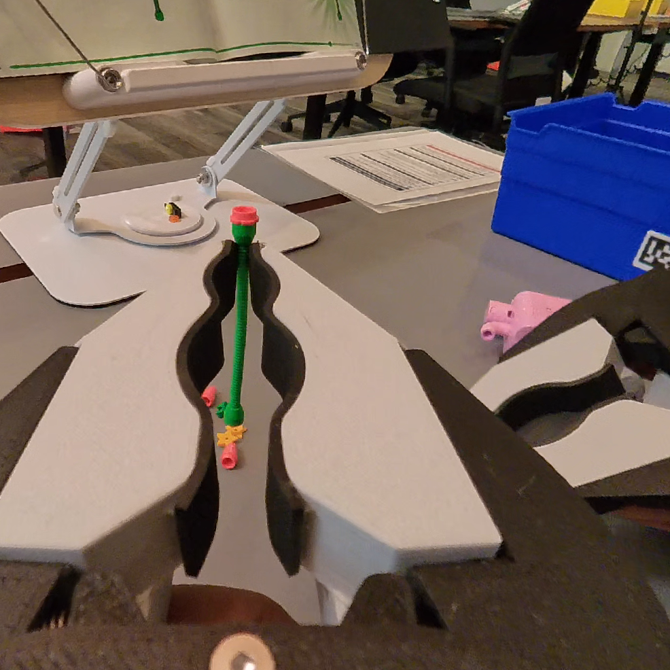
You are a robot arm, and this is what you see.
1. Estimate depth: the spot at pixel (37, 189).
Roughly 18.1 in.
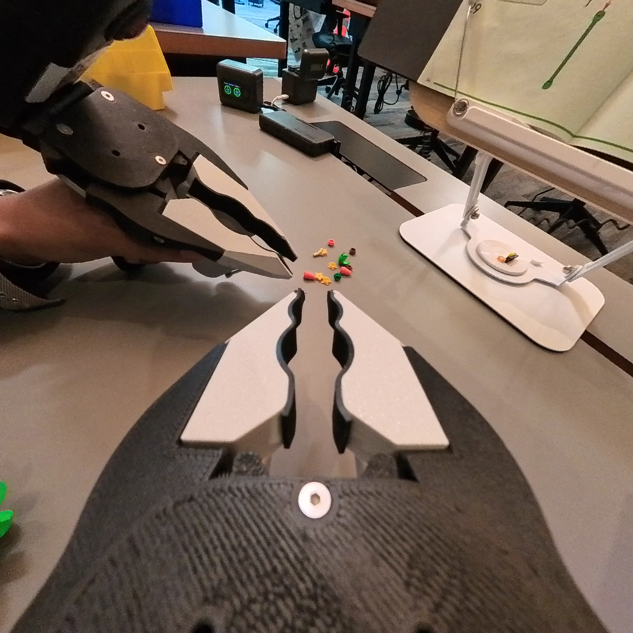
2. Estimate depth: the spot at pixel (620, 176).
Roughly 6.6 in.
